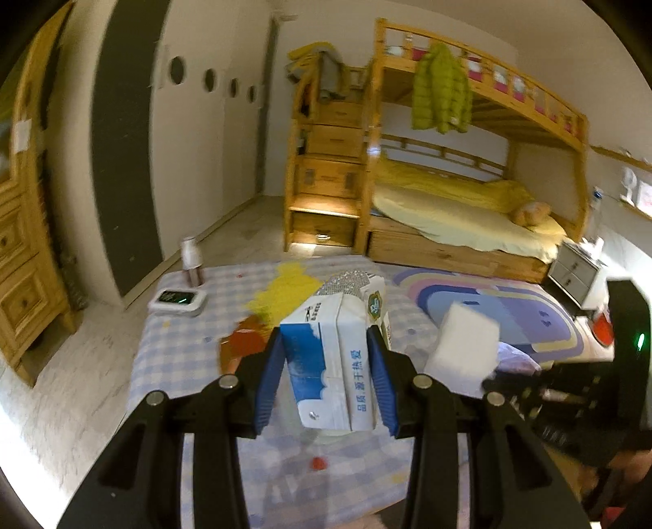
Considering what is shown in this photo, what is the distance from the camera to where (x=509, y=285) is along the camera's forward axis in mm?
1414

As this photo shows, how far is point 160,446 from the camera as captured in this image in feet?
0.152

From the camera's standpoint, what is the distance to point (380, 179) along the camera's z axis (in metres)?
2.066

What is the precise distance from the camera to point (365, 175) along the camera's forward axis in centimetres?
129.8

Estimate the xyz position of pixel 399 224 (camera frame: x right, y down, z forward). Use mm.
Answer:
(426, -292, 1382)

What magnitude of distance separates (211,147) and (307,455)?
5.865ft

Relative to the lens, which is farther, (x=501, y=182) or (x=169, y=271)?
(x=501, y=182)

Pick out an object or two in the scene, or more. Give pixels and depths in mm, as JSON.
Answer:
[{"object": "checked table", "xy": [175, 358], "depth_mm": 273}, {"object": "wooden bunk bed", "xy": [448, 163], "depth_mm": 2414}, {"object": "cup", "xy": [192, 261], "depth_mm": 390}]

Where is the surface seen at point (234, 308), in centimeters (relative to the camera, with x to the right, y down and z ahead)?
(-14.4, 5.2, 37.7)

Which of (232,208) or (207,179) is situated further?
(232,208)

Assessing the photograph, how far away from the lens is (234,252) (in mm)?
1484

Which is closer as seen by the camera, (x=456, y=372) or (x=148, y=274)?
(x=456, y=372)

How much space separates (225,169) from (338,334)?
197.7cm

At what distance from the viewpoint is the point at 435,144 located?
2333 mm

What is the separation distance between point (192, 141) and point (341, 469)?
1.624m

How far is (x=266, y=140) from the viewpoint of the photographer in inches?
96.75

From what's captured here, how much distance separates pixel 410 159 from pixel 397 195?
1.330m

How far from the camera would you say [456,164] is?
7.884ft
